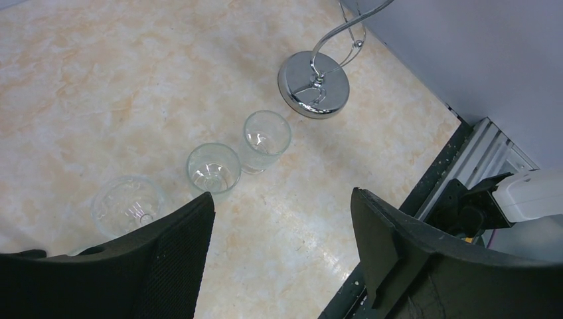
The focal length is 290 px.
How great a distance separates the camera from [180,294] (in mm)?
97

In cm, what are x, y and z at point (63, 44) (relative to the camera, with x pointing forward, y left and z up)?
(46.7, 36.7, 18.9)

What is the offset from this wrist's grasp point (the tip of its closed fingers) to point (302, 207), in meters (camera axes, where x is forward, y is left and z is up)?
(0.340, -0.027, -0.063)

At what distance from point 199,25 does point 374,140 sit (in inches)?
16.17

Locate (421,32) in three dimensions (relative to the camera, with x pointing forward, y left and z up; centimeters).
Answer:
(66.3, -31.6, 29.6)

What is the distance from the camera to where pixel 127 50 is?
1.623ft

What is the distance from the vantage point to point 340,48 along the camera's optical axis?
637 millimetres

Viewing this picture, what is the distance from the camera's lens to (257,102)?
20.95 inches

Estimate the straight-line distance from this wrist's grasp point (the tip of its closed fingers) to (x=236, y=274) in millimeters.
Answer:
324

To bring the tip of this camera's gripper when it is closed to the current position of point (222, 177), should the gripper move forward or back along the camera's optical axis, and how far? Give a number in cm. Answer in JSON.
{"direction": "forward", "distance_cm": 26.6}

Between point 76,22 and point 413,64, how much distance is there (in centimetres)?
69.4

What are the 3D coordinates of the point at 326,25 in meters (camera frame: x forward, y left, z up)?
(0.647, -0.091, 0.303)

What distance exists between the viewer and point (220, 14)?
1.888 ft

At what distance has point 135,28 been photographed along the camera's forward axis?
0.513m

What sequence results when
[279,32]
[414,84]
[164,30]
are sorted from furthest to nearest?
[414,84] → [279,32] → [164,30]

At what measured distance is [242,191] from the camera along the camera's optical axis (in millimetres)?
469

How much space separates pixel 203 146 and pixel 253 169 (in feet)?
0.383

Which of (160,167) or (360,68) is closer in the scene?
(160,167)

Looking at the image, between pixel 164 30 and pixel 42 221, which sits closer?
pixel 42 221

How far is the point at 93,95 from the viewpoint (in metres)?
0.454

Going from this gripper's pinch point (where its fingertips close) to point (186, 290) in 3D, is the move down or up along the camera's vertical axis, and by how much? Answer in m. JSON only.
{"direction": "down", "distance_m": 0.028}

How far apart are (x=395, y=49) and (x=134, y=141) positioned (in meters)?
0.601

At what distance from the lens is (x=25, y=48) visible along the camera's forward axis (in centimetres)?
44.8

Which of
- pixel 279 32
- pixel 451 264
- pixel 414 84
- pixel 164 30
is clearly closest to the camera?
pixel 451 264

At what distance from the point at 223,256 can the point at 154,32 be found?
1.365 ft

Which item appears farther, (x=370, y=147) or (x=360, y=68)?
(x=360, y=68)

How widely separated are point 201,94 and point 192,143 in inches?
3.73
